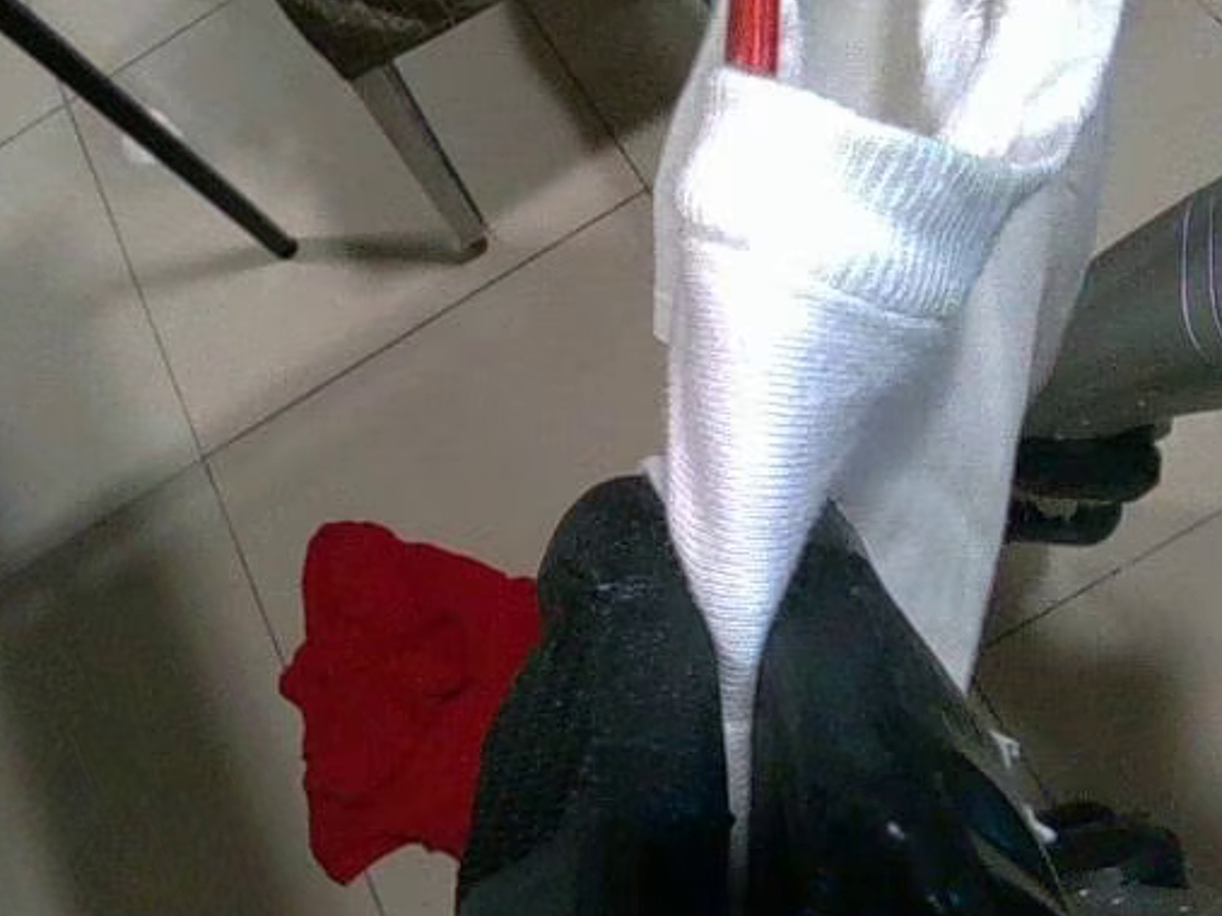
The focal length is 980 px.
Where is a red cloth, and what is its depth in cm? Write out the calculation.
Position in the image: (418, 635)
Opposite edges: (325, 871), (438, 548)
Apparent size = √((438 - 325)² + (871 - 548)²) = 342 px
Physical size ≈ 31.5 cm
Distance = focal length × physical size / apparent size = 980 × 31.5 / 342 = 90.3 cm
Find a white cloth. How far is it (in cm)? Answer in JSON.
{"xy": [873, 227], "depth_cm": 6.0}
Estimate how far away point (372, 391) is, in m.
1.020
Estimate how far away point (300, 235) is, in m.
1.081
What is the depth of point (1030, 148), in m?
0.082
